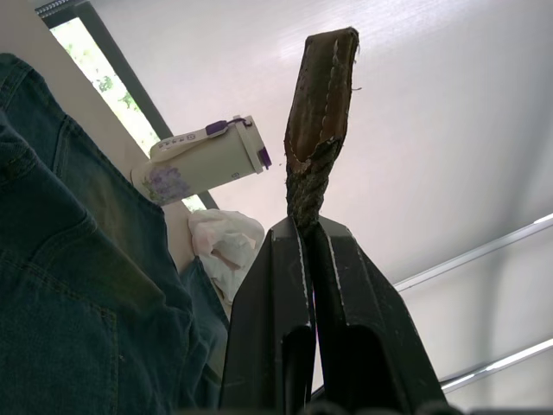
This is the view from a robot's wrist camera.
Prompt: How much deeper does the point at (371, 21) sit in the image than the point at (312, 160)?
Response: 63.7 centimetres

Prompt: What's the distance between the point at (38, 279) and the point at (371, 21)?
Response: 76.5 centimetres

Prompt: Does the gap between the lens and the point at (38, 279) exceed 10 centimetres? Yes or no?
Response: Yes

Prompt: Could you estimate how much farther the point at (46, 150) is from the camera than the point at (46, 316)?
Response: 6.9 centimetres

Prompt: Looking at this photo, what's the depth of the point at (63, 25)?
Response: 55.8 centimetres

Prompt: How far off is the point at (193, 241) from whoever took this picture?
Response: 59.6 centimetres

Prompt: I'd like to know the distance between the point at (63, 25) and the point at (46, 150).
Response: 40.7 centimetres

